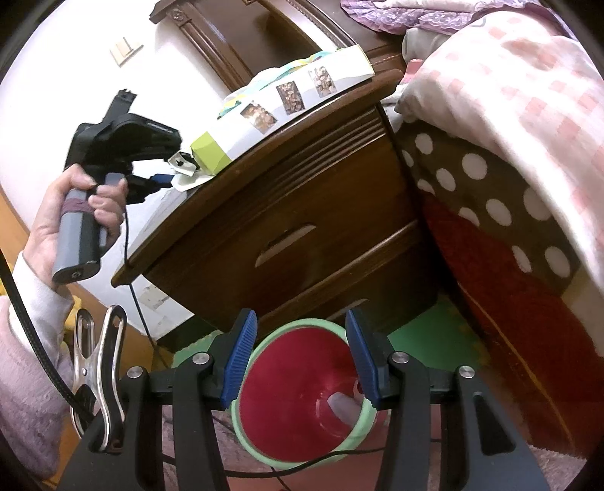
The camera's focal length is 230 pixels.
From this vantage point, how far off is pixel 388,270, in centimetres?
Roughly 38.6 cm from the viewpoint.
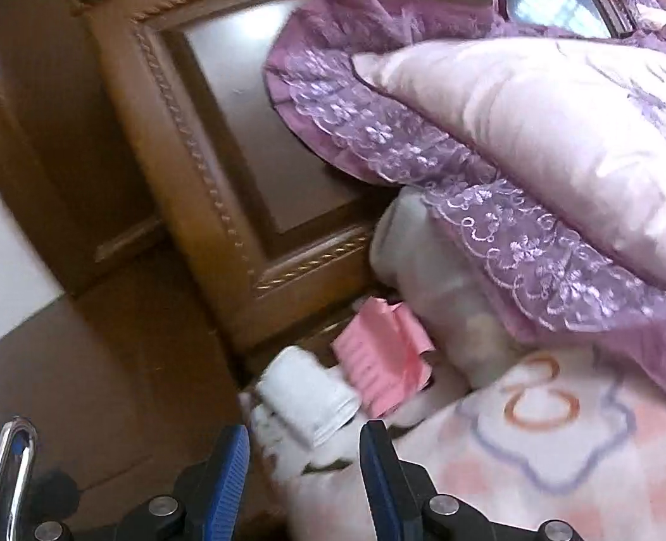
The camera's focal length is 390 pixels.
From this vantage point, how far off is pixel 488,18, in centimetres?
Roughly 31.2 cm from the viewpoint.
